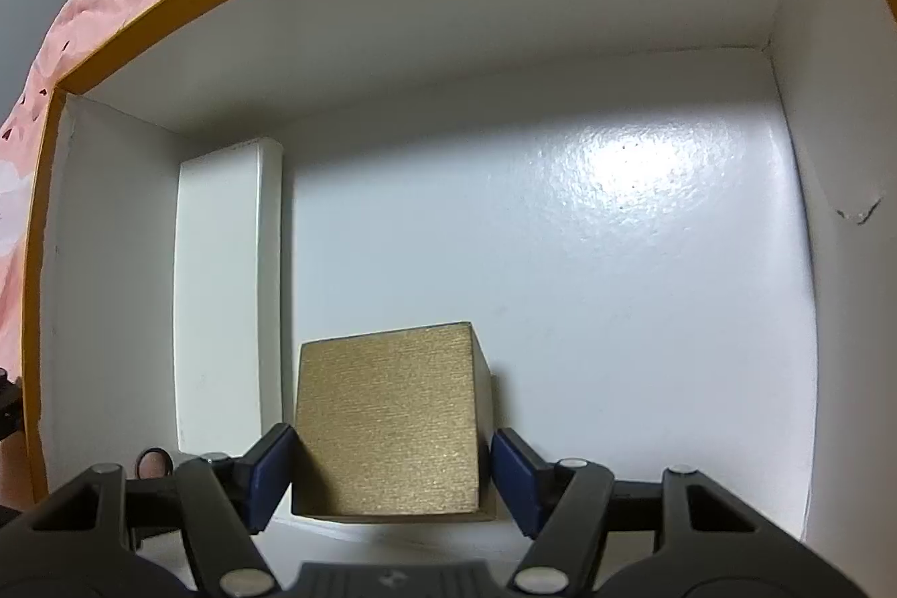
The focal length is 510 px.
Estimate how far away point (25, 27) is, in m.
0.925
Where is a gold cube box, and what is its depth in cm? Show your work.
Position in the image: (387, 430)
Edges: (394, 330), (394, 523)
Size in the image = 523 - 330 = 193 px
Real size ≈ 5.3 cm
Distance from the camera = focal length · real size / size in the image = 510 · 5.3 / 193 = 14.0 cm
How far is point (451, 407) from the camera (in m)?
0.129
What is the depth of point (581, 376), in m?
0.180
